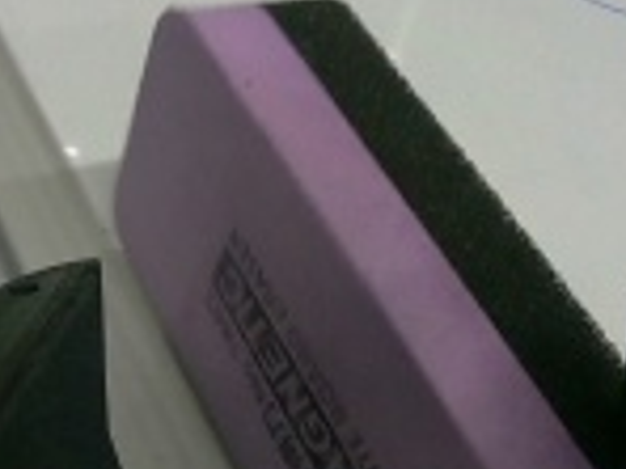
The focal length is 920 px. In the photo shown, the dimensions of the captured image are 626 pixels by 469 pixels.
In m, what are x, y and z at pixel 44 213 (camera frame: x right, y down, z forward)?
(-0.049, -0.004, 0.165)

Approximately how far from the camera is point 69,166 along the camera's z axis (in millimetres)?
173

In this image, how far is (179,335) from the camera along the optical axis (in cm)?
14.7

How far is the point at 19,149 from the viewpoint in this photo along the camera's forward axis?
0.17m

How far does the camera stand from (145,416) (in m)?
0.14

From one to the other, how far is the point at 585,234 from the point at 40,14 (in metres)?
0.13

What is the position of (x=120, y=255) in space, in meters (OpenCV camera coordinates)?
(-0.034, 0.004, 0.162)

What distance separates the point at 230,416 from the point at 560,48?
5.60 inches

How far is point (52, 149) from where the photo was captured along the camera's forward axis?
0.17 metres

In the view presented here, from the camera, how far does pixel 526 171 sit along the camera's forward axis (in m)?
0.20

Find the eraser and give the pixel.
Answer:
(382, 403)

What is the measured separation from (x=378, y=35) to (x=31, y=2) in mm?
79

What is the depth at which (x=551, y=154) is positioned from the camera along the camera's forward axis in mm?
208

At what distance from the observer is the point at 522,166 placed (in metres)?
0.20
